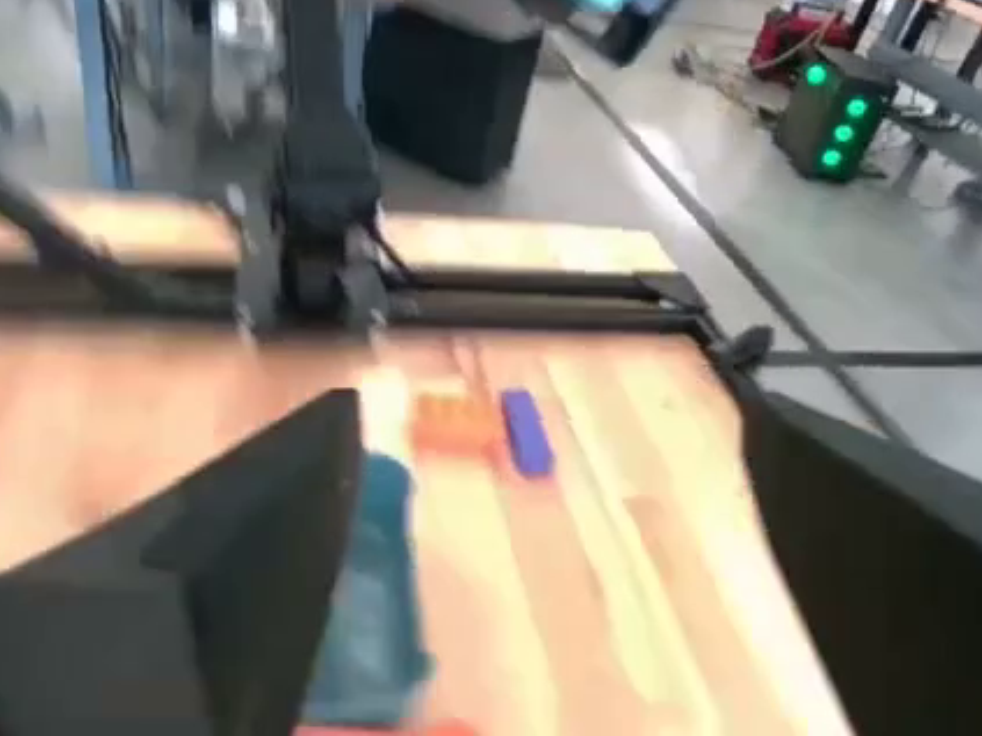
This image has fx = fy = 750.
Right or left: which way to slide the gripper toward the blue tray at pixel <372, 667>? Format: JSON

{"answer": "left"}

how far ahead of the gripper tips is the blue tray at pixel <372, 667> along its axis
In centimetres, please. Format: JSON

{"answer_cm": 21.2}

